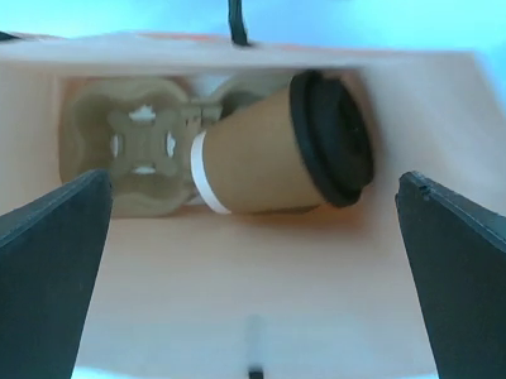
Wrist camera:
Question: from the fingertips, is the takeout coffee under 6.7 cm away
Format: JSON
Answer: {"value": false}

